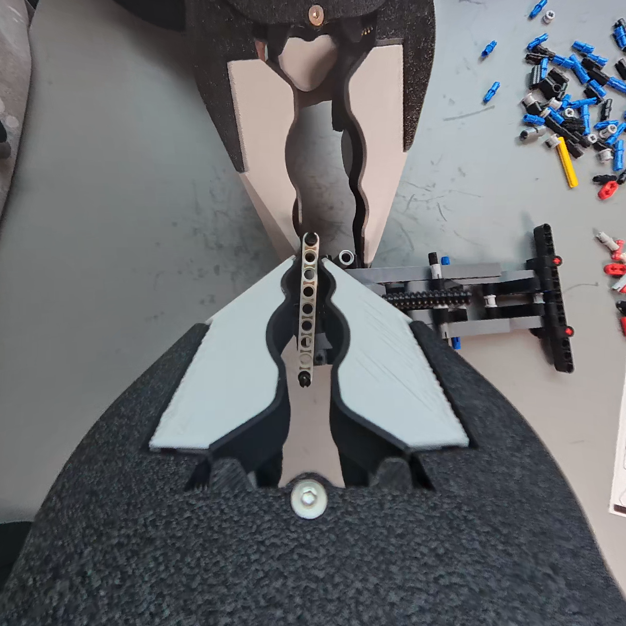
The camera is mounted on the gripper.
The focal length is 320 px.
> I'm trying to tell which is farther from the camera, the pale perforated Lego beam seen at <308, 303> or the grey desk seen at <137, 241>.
the grey desk
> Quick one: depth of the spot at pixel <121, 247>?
20.3cm
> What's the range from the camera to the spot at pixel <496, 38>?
24.0cm
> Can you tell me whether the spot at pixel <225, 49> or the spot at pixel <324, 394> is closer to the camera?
the spot at pixel <225, 49>
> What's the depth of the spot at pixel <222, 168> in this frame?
21.2cm
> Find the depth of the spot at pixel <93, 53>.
20.7cm
